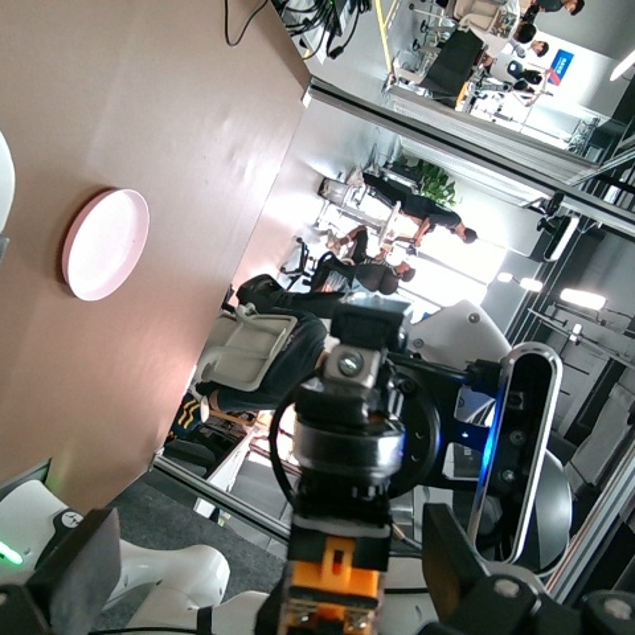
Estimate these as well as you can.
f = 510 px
The gripper's remaining advance to be level with the switch at (335, 562) is 4.6 cm.
To face the switch at (335, 562) head-on, the hand should translate 2.3 cm to the right and 4.2 cm down.
